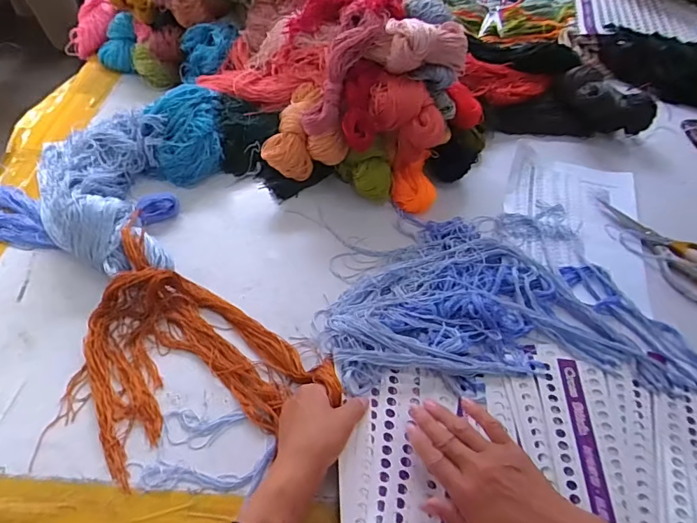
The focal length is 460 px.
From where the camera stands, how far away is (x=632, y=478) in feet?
1.634

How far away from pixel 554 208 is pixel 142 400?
0.663 meters

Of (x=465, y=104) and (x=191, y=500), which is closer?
(x=191, y=500)

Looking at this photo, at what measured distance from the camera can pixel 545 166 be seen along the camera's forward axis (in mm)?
829

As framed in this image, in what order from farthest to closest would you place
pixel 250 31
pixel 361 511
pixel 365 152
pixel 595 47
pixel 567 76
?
pixel 595 47 > pixel 567 76 > pixel 250 31 > pixel 365 152 > pixel 361 511

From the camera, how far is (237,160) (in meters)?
0.739

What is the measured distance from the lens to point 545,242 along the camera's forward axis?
707mm

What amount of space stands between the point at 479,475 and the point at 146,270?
1.416 feet

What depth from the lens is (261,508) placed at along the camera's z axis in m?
0.375

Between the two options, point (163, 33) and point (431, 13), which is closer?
point (431, 13)

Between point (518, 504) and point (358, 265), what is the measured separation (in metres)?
0.354

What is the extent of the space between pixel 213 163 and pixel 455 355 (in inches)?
18.41

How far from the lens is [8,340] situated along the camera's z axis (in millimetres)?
551

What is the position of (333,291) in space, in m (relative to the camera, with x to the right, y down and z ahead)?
(-0.021, 0.041, 0.618)

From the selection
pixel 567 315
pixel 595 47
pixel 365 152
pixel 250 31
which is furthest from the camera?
pixel 595 47

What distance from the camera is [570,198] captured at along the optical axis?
2.563 ft

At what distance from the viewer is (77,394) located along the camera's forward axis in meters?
0.515

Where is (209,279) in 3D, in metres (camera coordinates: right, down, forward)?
(-0.189, 0.024, 0.621)

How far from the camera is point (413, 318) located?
22.63 inches

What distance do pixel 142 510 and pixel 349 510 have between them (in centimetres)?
20.5

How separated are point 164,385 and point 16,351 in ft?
0.617

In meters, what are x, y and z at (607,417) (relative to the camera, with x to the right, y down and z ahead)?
(0.306, 0.183, 0.539)

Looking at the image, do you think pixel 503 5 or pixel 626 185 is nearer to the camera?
pixel 626 185
